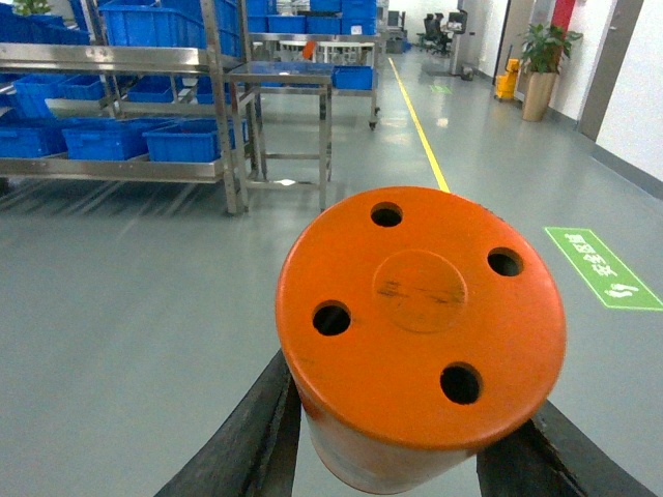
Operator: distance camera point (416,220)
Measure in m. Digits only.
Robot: 0.069
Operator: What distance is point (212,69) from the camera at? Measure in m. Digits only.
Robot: 2.045
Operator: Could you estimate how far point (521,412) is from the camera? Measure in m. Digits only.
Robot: 0.062
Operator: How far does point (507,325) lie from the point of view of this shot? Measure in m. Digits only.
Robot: 0.064
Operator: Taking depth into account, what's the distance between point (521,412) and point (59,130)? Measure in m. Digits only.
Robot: 2.915
